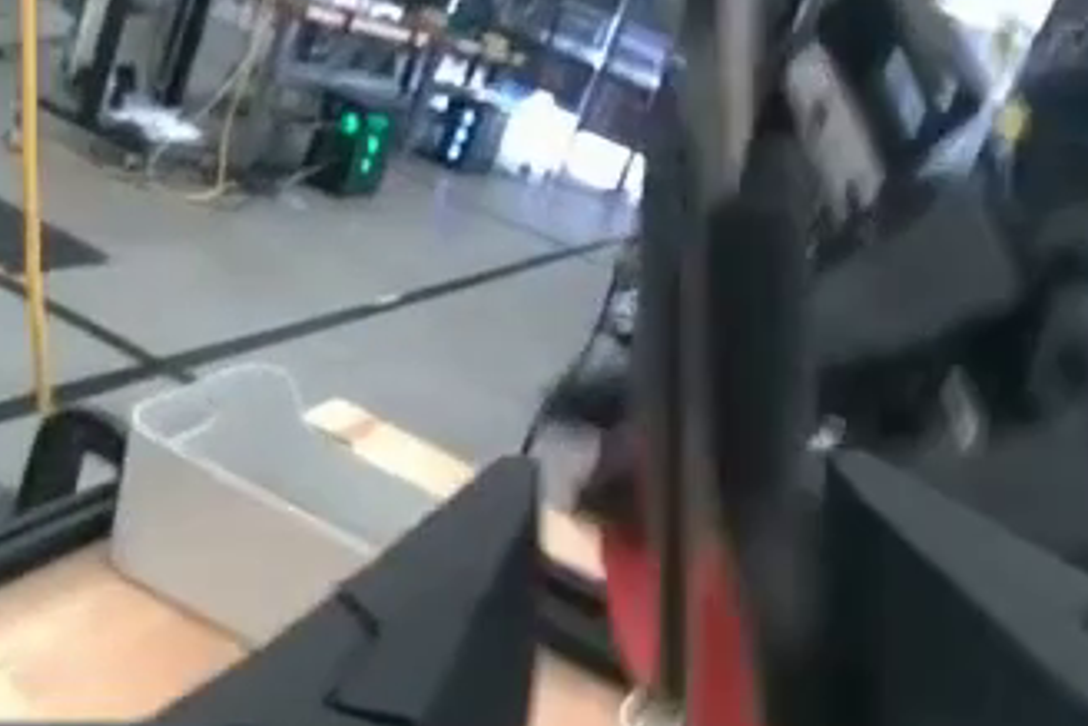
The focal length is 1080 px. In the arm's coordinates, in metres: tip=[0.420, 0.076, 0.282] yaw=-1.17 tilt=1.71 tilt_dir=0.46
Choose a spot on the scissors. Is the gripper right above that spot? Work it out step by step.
Scissors: at (701, 346)
Spot straight below the gripper: (687, 508)
Gap right in the image ≈ -0.007 m
Gap up in the image ≈ -0.009 m, after correcting for the viewing angle (in raw pixels, the point is above the landing spot)
Image right, in the arm's axes = (cos(yaw), sin(yaw)) = (cos(-1.17), sin(-1.17)) = (0.390, -0.921)
Image up, in the arm's axes = (-sin(yaw), cos(yaw)) = (0.921, 0.390)
Move = gap right × image right + gap up × image up = -0.007 × (0.390, -0.921) + (-0.009) × (0.921, 0.390) = (-0.011, 0.003) m
Target = tip + move = (0.420, 0.076) + (-0.011, 0.003) = (0.409, 0.079) m
Length of the move = √((-0.011)² + 0.003²) = 0.011 m
Lined up (within 0.02 m)? 0.011 < 0.02, so yes
